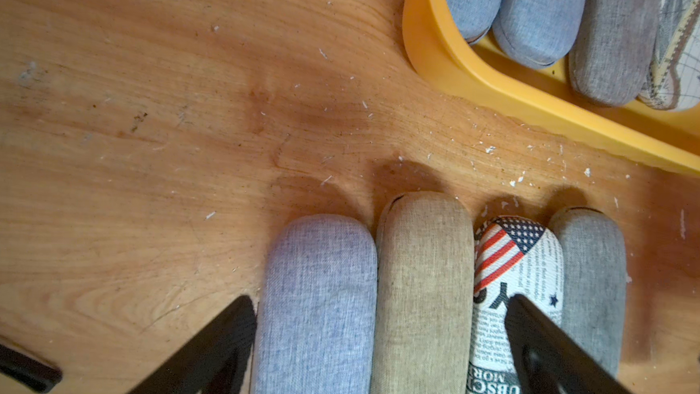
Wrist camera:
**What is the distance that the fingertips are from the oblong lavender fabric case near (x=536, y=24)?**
roughly 183 mm

